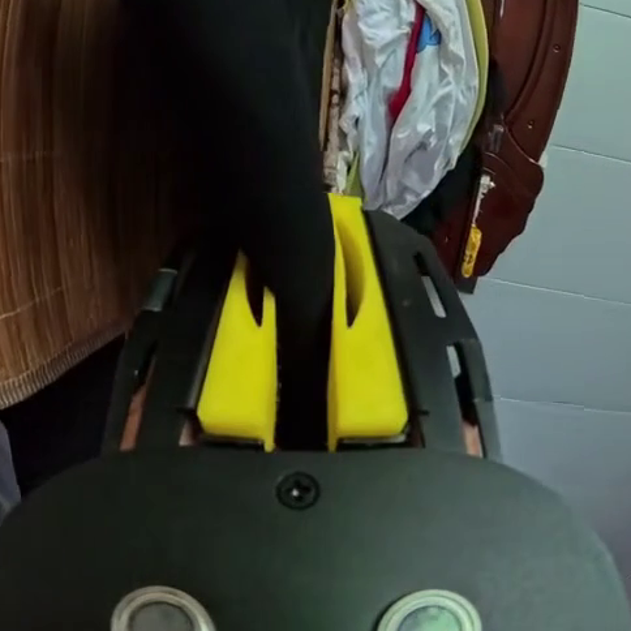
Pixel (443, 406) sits 0.07 m from the camera.
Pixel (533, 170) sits 1.29 m from the camera.
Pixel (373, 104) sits 0.56 m from the camera.
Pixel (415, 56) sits 0.51 m from the camera.
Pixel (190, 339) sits 0.08 m from the camera.
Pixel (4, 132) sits 0.11 m from the camera.
